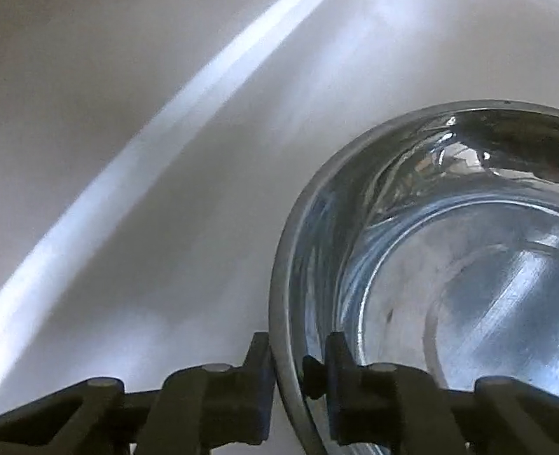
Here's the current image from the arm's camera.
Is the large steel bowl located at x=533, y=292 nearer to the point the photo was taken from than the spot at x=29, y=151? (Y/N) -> N.
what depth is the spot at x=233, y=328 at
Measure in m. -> 0.203 m.
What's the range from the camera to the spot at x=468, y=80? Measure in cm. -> 30.8 cm.
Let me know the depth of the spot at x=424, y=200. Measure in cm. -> 22.0 cm.
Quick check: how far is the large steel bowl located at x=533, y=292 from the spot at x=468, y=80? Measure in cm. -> 15.7 cm.
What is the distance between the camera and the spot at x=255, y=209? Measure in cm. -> 23.6 cm.
